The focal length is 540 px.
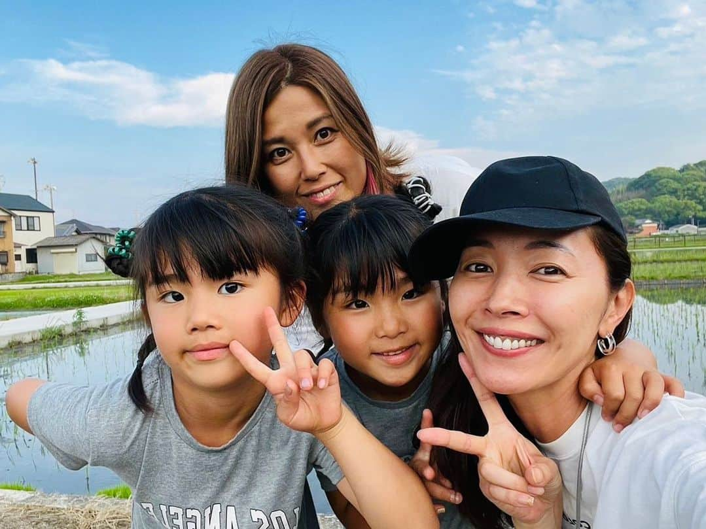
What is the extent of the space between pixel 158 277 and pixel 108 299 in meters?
16.3

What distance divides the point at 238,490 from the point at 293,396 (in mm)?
510

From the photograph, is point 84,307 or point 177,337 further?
point 84,307

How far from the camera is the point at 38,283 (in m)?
27.1

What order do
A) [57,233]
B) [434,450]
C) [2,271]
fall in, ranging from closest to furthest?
[434,450]
[2,271]
[57,233]

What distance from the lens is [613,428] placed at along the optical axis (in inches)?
56.7

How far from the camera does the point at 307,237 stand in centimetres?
195

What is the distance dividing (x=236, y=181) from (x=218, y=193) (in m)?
0.78

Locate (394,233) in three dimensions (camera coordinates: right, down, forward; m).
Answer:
(0.14, -0.11, 1.83)

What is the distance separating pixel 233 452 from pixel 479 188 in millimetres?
1100

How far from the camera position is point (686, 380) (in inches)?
242

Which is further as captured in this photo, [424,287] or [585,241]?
[424,287]

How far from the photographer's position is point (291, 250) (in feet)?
5.55

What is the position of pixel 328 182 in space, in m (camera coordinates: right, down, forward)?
(-0.12, -0.38, 2.48)

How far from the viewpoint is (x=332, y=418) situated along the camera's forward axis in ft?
4.72

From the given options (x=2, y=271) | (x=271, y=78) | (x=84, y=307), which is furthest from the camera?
(x=2, y=271)

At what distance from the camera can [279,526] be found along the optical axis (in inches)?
65.3

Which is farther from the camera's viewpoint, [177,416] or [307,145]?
[307,145]

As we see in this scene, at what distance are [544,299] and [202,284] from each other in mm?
919

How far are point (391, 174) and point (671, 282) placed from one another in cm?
1222

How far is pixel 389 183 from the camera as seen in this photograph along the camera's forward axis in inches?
107

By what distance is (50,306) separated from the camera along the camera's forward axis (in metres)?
15.4

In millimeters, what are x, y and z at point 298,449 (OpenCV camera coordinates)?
(-172, 581, 1684)
